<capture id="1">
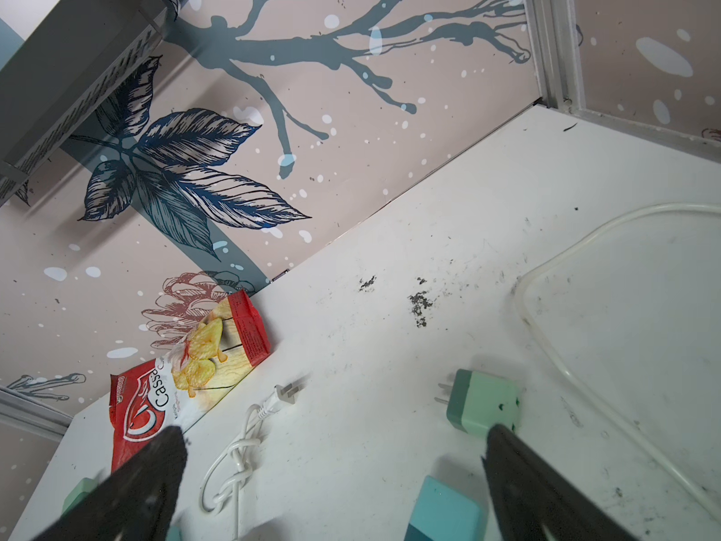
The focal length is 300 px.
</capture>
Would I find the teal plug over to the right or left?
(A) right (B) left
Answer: A
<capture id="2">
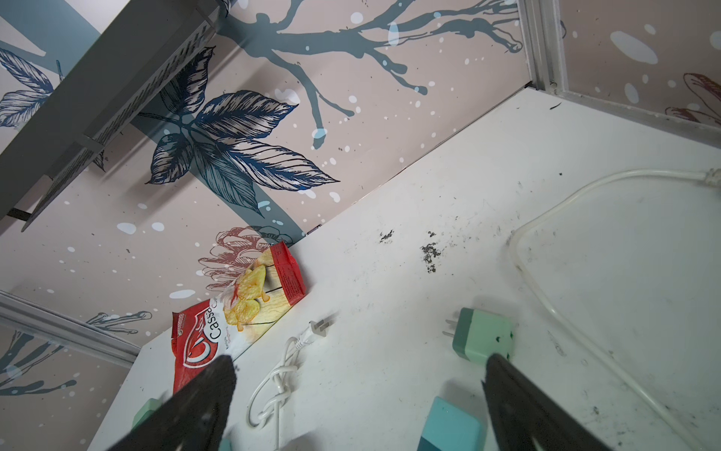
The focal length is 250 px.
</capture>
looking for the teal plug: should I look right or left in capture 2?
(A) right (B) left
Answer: A
